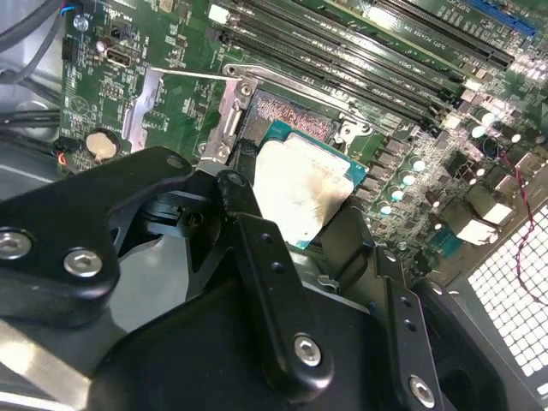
Measured from the camera, is the cpu at (301,193) farther than the point at (77,140)?
Answer:
nope
Which one is closer to the lens, the point at (328,30) or the point at (50,225), in this image? Use a full sentence.
Answer:
Between the point at (328,30) and the point at (50,225), the one closer to the camera is the point at (50,225).
Looking at this photo, what's the depth of the point at (13,178) (centimeters)? Use a full sentence.
Answer:
In this image, the depth of the point at (13,178) is roughly 23.2 centimeters.
In terms of distance to the camera, which is greater: the point at (265,143) or the point at (195,47)? Use a full sentence.
Answer:
Out of the point at (265,143) and the point at (195,47), the one further from the camera is the point at (195,47).
